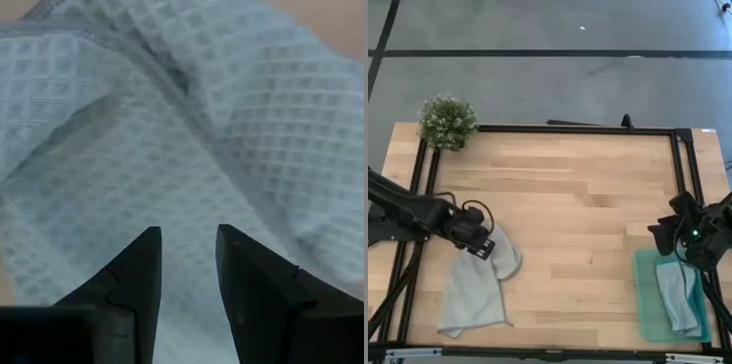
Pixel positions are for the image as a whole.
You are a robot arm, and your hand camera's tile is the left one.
Does the hand's line of travel pass the towel near (127, 148) at a distance of 0.6 inches or less? Write 1 for yes and 0 for no.
0
Going 0.7 inches along the direction the fingers point: short of the towel near (127, 148) still? Write 1 for yes and 0 for no.
1
